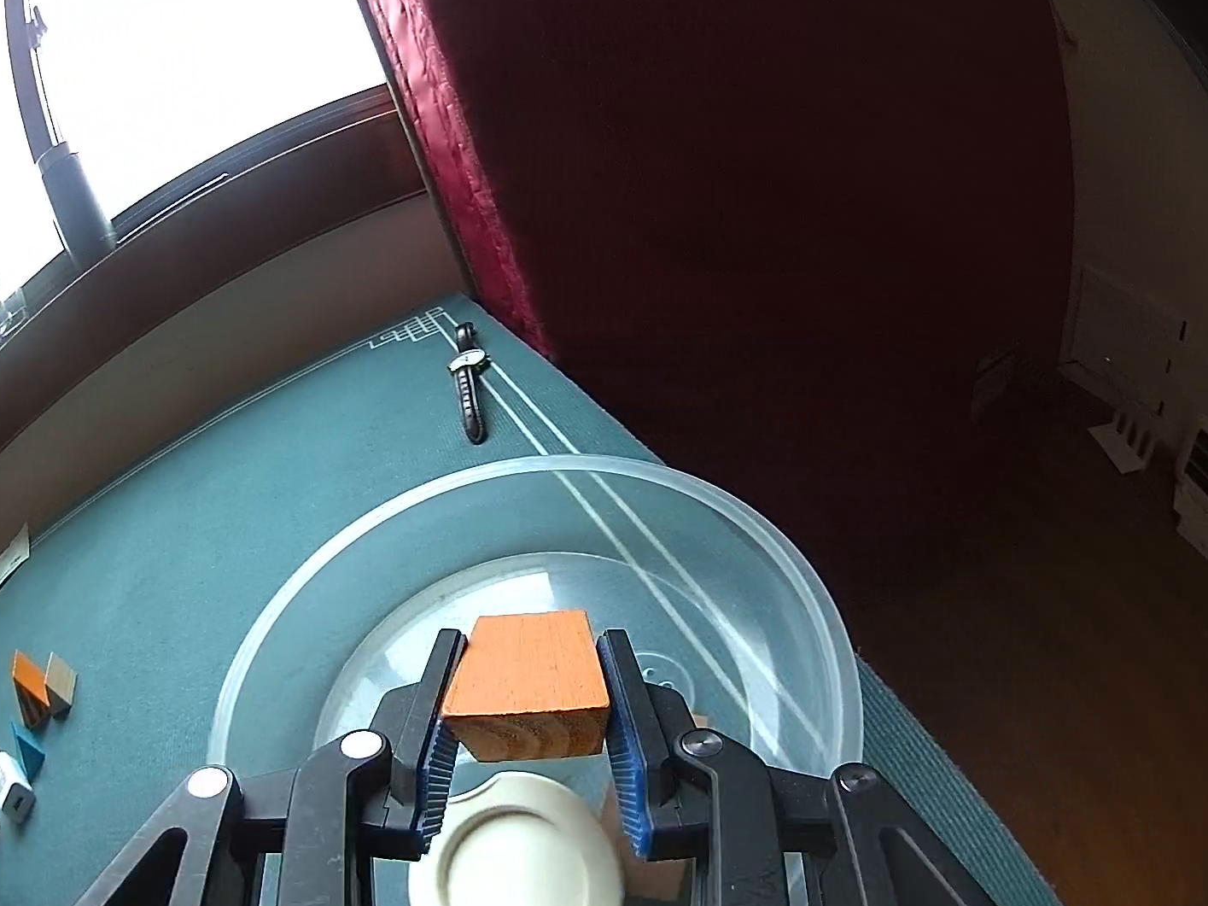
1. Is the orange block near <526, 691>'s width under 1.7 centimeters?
no
